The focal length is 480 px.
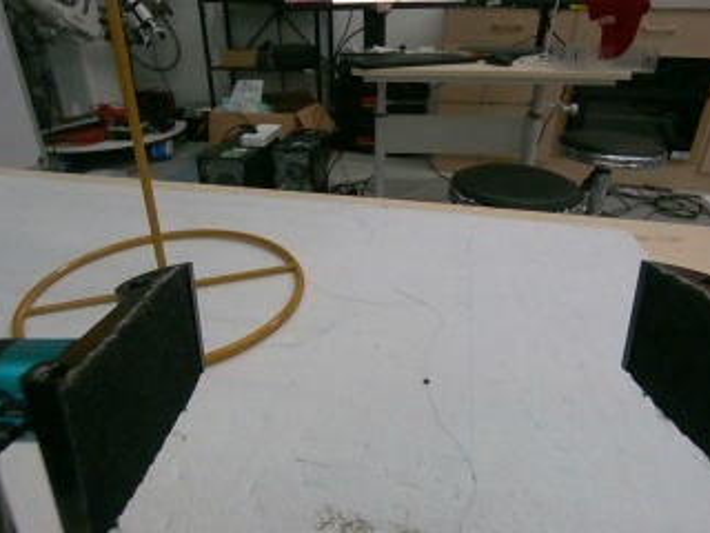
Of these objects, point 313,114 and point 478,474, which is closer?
point 478,474

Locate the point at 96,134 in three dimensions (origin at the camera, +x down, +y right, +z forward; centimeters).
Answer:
(-71.3, -139.2, 260.3)

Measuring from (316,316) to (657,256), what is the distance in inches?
10.68

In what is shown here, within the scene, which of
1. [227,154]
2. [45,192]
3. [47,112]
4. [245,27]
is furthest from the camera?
[245,27]

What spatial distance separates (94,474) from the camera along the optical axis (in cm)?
6.1

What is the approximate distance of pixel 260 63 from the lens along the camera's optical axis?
9.639ft

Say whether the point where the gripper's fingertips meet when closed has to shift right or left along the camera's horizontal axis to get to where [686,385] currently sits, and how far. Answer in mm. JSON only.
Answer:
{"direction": "right", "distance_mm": 47}

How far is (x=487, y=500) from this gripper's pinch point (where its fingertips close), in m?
0.11

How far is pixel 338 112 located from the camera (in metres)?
2.79

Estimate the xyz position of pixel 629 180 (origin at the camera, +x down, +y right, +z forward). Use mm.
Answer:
(-444, 1424, 2471)

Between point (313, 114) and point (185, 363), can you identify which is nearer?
point (185, 363)

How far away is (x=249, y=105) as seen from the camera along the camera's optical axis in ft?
8.51

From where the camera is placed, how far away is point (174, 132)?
288.6cm

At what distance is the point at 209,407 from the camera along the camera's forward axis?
214 mm

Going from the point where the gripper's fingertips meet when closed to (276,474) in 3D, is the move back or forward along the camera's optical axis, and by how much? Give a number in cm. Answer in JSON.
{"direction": "forward", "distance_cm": 7.2}

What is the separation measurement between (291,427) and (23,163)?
246.5 cm

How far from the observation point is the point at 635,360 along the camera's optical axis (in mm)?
96

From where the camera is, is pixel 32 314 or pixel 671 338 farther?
pixel 32 314

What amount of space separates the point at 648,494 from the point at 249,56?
3156 millimetres

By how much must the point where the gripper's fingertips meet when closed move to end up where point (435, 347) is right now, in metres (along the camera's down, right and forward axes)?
(0.036, 0.032, 0.139)

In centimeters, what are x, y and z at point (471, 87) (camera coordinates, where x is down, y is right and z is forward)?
(-90.9, 59.4, 243.7)

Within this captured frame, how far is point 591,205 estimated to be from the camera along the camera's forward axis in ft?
4.93

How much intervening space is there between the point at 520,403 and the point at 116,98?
323.0 cm

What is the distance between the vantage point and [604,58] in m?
1.37

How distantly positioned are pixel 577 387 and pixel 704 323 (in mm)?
162

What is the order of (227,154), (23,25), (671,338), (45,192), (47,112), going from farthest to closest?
(47,112)
(23,25)
(227,154)
(45,192)
(671,338)

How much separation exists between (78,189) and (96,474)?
468mm
